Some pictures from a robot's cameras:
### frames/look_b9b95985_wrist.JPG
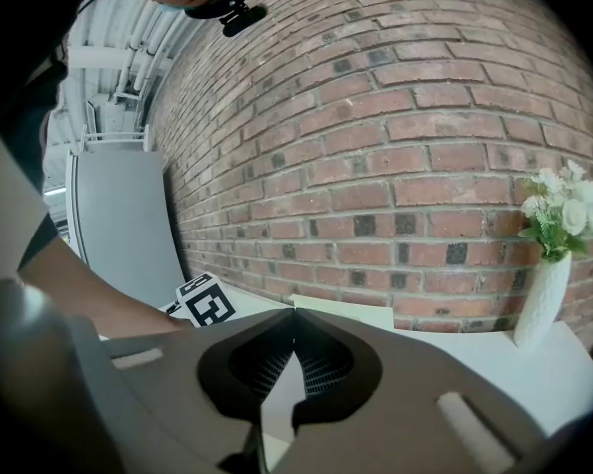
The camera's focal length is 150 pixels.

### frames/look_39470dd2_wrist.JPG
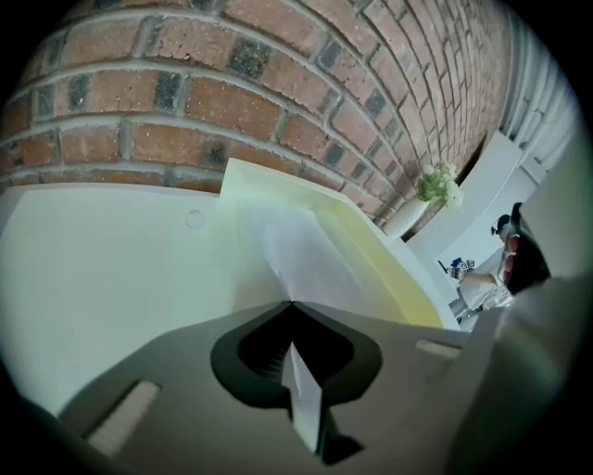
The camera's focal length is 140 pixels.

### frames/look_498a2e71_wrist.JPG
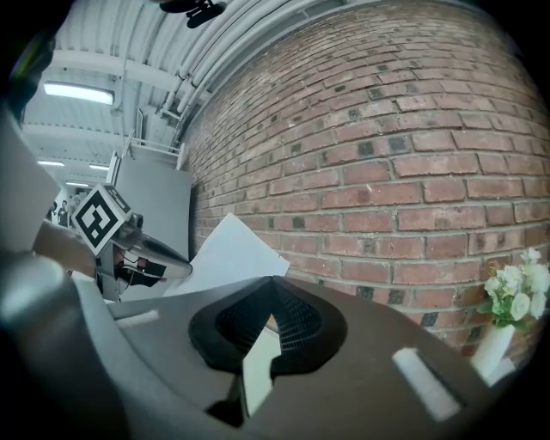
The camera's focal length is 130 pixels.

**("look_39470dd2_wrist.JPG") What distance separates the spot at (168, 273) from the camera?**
8.4 cm

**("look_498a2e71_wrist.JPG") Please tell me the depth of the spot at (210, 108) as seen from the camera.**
100.2 cm

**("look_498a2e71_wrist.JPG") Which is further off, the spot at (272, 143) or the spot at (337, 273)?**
The spot at (272, 143)

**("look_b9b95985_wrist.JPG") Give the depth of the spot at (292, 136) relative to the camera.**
31.2 cm

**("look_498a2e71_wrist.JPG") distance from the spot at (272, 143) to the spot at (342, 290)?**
52.2 cm

